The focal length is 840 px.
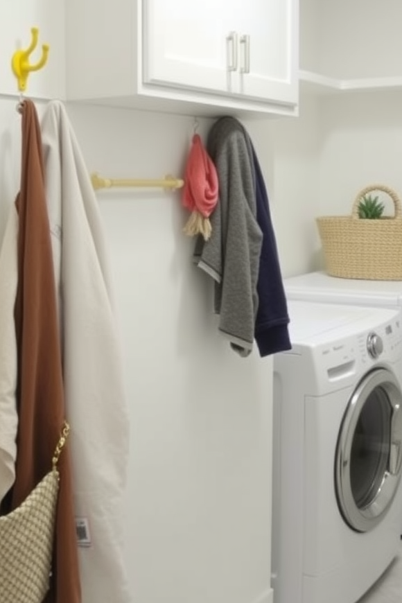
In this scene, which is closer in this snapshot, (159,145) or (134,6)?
(134,6)

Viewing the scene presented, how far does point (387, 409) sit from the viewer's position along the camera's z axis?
2.96 metres

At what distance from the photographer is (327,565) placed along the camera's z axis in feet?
8.72

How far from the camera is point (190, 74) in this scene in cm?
188

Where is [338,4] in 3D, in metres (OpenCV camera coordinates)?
(0.63, -1.35, 3.78)

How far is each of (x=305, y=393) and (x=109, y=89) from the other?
1.18m

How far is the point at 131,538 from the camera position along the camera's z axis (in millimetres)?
2111

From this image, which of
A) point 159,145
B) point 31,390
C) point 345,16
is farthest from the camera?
point 345,16

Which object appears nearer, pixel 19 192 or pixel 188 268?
pixel 19 192

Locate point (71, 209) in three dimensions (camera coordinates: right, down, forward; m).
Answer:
(-0.26, -0.19, 1.69)

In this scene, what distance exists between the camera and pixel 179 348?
2.24m

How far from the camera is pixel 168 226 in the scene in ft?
7.13

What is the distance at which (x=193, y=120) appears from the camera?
2.25 m

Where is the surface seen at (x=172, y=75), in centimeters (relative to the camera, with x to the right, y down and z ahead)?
(-6, -50, 183)

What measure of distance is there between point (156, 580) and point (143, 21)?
1.40 meters

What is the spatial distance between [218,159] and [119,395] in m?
0.77

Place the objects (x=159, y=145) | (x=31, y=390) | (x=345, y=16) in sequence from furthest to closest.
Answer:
(x=345, y=16) > (x=159, y=145) > (x=31, y=390)

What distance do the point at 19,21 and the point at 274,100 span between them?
789mm

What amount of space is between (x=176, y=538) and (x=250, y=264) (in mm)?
758

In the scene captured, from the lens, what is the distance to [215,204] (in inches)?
87.1

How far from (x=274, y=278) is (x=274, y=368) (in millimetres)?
392

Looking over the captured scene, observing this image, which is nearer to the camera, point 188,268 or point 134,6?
point 134,6

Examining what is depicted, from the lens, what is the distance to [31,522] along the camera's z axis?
1.59 metres
